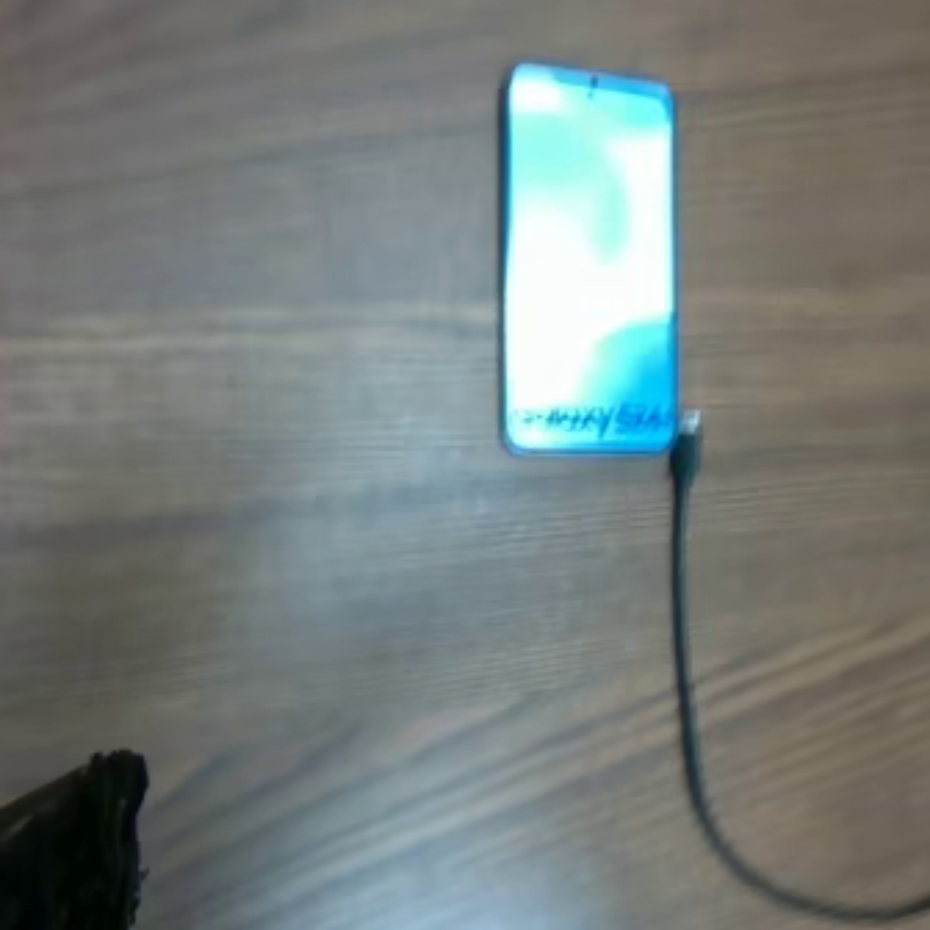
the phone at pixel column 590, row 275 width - 2.9 inches
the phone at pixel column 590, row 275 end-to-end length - 6.3 inches
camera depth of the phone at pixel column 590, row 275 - 14.8 inches
